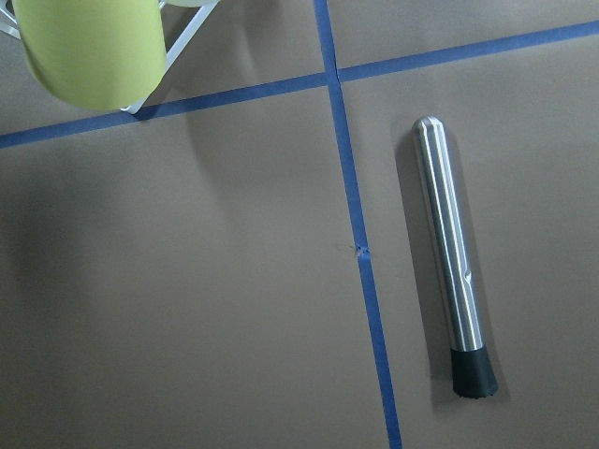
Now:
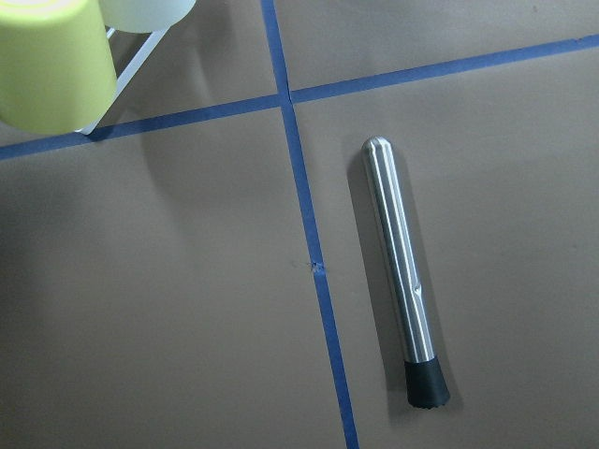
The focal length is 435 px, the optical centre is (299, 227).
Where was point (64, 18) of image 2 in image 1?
out of view
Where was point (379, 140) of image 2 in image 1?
[431, 120]
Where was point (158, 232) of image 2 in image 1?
[202, 212]
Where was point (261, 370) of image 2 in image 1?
[303, 354]
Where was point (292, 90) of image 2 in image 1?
[340, 68]
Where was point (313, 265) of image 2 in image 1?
[357, 249]
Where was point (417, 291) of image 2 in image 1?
[467, 277]
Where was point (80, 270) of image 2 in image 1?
[126, 249]
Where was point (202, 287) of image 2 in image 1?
[245, 269]
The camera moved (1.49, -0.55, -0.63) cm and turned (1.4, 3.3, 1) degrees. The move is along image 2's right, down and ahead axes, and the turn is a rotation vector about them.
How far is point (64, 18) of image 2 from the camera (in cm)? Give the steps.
Same point in image 1: out of view, so can't triangulate
Depth by eye ≈ 18.5 cm
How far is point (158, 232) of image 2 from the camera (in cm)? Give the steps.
Same point in image 1: (202, 212)
Lens distortion: small
With the camera's turn undone = (202, 212) rotated by (-1.4, -3.3, -1) degrees = (175, 224)
Shift in x = 175 − 158 = 17 px
Pixels from centre = 175 − 299 = -124 px
Depth = (focal length × move right − pixels from centre × move ahead) ÷ shift = (435 × 1.49 − (-124) × (-0.63)) ÷ 17 = (648.15 − 78.12) ÷ 17 = 570.03 ÷ 17 = 33.5 cm
